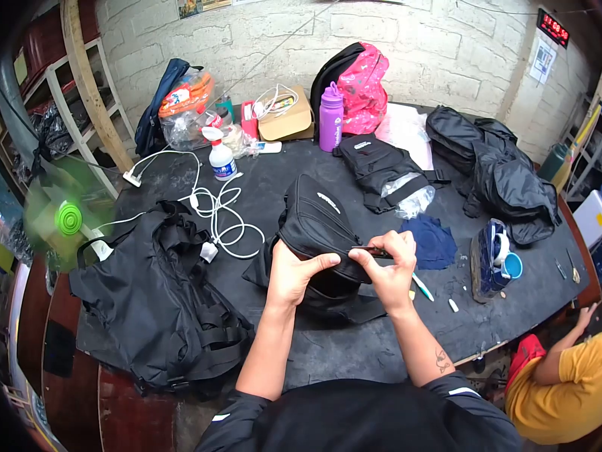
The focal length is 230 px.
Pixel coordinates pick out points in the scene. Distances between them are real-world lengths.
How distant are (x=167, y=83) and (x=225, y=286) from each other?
0.778 meters

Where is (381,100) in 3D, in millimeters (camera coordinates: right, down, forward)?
(290, -465, 731)

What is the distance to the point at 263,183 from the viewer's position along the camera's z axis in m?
0.723

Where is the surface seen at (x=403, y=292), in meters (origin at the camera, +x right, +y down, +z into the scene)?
(0.140, 0.092, 0.287)

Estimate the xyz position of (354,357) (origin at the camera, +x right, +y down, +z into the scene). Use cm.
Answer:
(11.0, 28.0, 42.6)

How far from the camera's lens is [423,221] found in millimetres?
604

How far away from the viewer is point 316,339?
45.3 centimetres

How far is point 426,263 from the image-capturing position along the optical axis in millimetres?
535

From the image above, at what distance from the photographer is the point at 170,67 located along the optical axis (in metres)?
0.667

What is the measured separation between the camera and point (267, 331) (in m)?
0.299

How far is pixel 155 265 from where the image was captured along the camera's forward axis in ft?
1.086

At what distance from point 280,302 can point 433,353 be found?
0.260 metres

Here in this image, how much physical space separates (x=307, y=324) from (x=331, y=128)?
0.604m

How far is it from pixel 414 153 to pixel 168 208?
2.536 feet

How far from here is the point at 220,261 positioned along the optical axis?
0.573 meters

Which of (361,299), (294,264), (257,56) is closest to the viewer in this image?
(294,264)

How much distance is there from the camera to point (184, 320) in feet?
0.975

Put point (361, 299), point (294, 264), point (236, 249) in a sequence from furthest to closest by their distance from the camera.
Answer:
point (236, 249) > point (361, 299) > point (294, 264)

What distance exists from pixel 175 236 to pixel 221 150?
367 millimetres

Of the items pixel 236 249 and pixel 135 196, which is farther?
pixel 135 196

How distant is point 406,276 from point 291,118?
0.716 metres

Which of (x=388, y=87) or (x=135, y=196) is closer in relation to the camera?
(x=135, y=196)

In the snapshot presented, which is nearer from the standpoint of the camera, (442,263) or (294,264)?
(294,264)
